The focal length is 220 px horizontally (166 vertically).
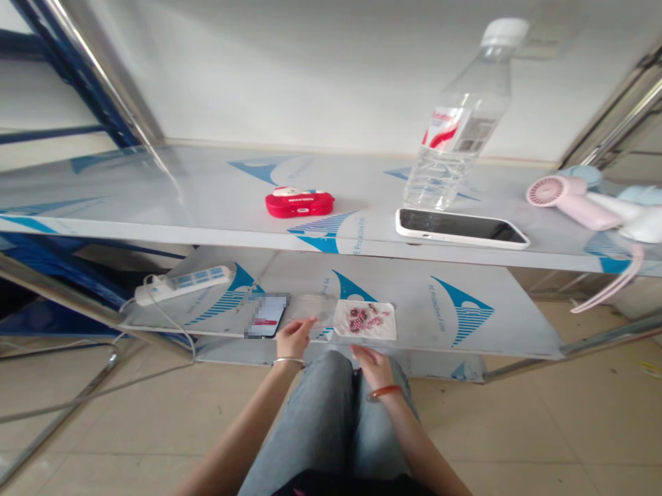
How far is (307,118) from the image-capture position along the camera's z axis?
60.3cm

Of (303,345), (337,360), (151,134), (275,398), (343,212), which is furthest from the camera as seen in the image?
(151,134)

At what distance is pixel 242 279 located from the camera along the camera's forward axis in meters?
0.755

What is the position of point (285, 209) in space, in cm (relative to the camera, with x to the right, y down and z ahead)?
(-5.5, -6.4, 28.0)

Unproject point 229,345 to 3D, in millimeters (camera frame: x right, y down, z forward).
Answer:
(-380, 497, 880)

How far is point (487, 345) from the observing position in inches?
20.44

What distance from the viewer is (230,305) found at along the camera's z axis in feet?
2.182

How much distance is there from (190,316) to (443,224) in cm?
70.3

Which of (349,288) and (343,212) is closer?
(343,212)

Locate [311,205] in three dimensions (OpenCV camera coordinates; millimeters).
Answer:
(-24, -71, 282)

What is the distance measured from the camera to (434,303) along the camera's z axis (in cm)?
64.4

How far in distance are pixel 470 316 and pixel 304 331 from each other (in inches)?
19.21

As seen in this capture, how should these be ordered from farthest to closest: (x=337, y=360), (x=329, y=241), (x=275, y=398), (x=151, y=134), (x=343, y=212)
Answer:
(x=151, y=134), (x=337, y=360), (x=275, y=398), (x=343, y=212), (x=329, y=241)

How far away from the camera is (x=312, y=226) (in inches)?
10.72

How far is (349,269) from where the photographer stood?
2.596ft

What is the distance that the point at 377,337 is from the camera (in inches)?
22.37

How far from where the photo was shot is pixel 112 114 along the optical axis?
1.999 feet

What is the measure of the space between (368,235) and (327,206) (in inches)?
3.29

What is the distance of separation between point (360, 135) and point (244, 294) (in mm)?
691

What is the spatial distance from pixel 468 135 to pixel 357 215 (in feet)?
0.533

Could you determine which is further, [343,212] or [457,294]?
[457,294]

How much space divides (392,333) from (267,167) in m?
0.613

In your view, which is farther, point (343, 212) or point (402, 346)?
point (402, 346)
